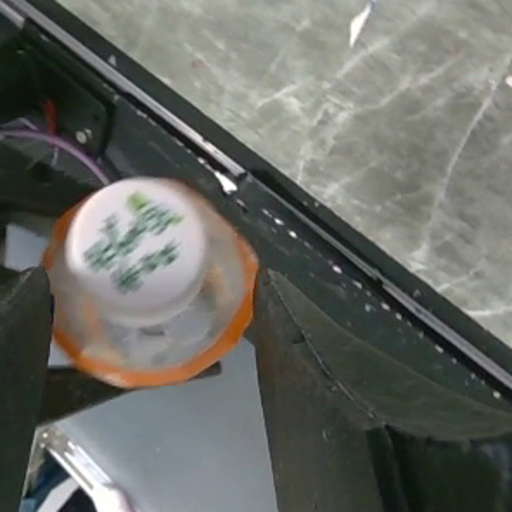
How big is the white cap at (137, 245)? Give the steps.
True size ≈ 3.2 cm
Endpoints: (102, 188), (179, 312)
Apparent size = sqrt((179 - 102)^2 + (312 - 188)^2) = 146 px
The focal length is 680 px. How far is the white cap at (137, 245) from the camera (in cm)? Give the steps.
Depth = focal length * true size / apparent size = 680 * 3.2 / 146 = 14.9 cm
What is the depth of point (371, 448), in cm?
5.8
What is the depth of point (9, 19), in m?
0.578
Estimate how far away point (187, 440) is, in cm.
66.7
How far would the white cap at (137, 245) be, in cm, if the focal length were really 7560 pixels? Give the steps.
Depth = focal length * true size / apparent size = 7560 * 3.2 / 146 = 165.7 cm
